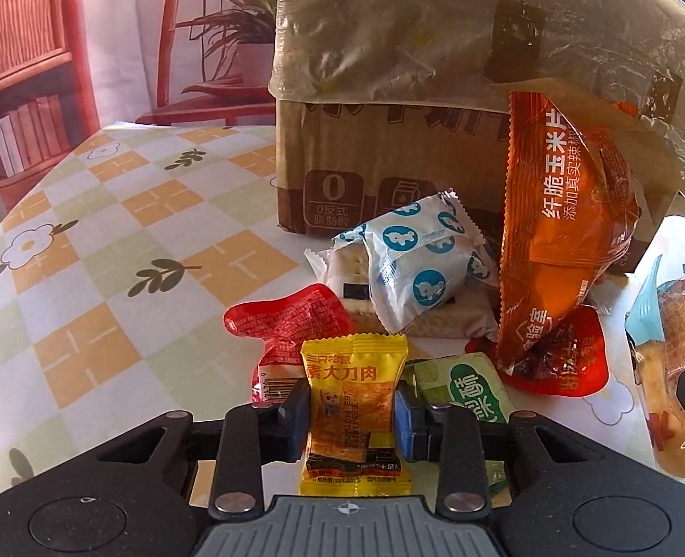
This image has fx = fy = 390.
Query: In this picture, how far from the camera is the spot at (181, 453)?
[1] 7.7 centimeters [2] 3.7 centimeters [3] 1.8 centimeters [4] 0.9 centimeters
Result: 1
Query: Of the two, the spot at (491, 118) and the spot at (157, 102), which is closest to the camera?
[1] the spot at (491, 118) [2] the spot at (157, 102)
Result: 1
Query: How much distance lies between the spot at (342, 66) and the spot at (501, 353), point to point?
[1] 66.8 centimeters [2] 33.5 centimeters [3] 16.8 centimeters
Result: 3
